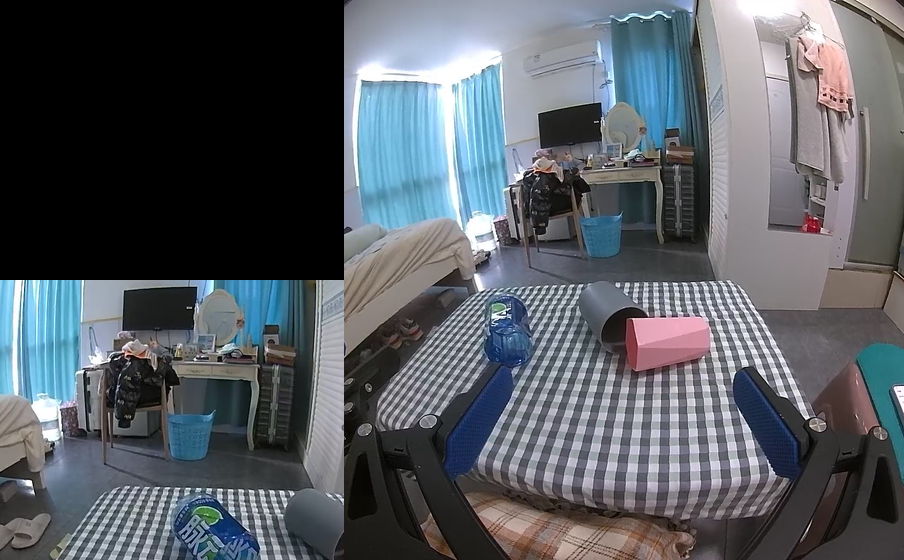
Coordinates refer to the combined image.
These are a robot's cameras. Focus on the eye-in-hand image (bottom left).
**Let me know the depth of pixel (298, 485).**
About 1.742 m

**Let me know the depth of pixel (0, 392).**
About 3.163 m

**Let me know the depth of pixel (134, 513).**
About 0.441 m

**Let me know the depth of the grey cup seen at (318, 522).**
About 0.316 m

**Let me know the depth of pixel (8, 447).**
About 1.410 m

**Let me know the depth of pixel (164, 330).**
About 2.830 m

